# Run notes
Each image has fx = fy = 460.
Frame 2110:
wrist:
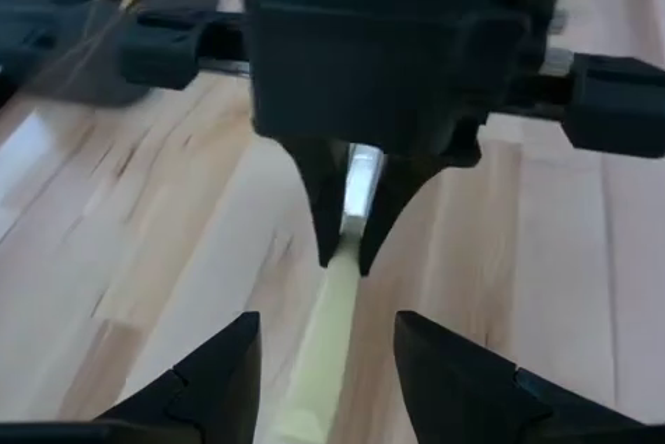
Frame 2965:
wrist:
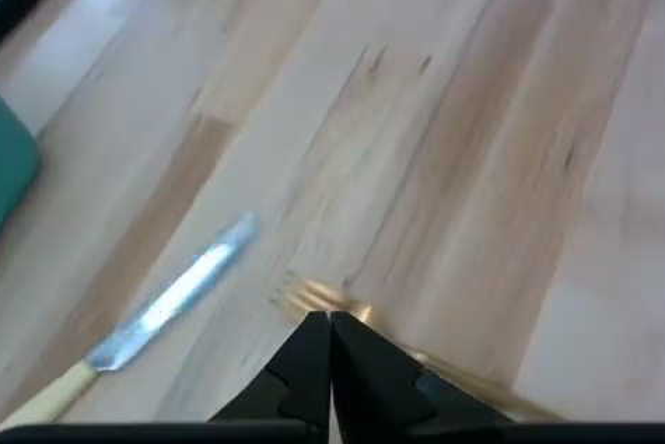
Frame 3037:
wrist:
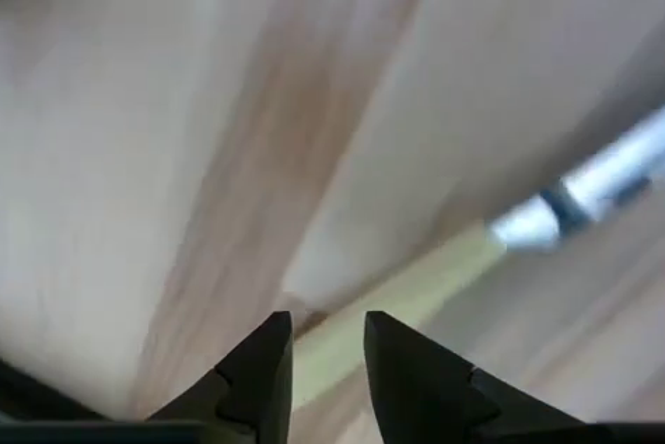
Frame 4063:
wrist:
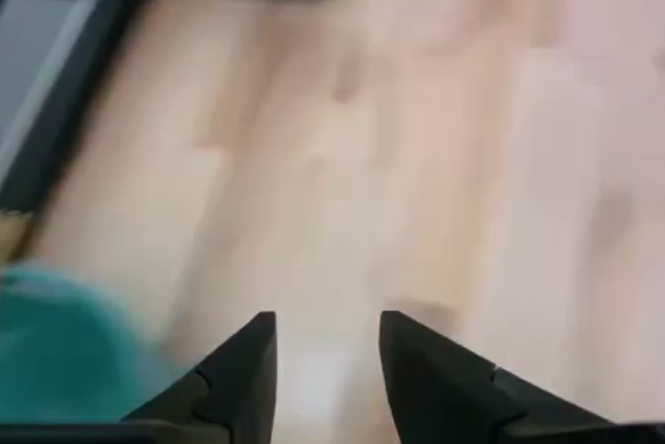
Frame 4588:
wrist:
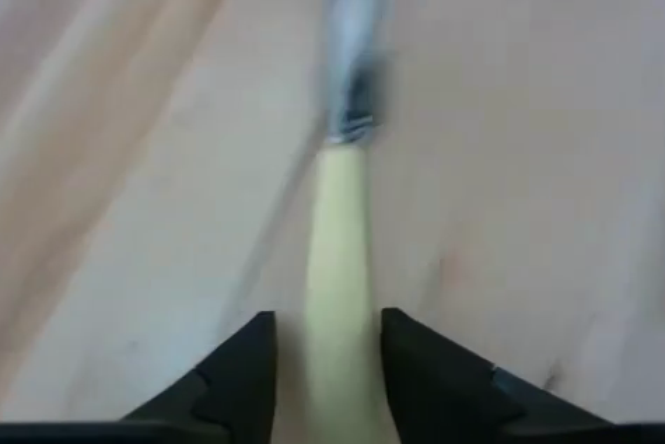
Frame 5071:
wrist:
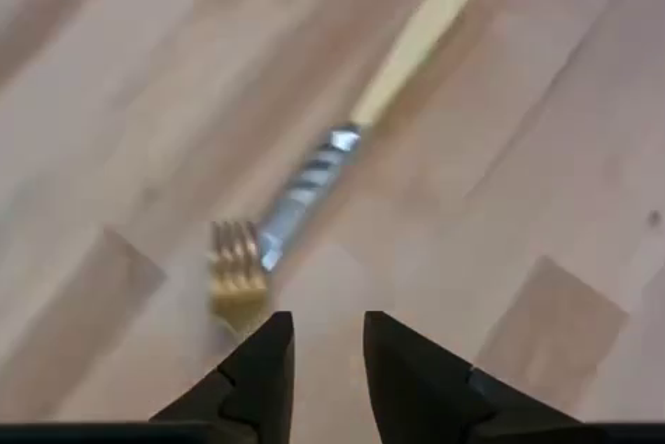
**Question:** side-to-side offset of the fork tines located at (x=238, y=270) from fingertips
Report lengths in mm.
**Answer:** left 32 millimetres

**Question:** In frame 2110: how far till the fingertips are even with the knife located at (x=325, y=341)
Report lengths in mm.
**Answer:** roughly 47 millimetres

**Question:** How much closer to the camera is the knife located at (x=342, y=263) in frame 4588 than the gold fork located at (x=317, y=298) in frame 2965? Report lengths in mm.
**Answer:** 115 millimetres

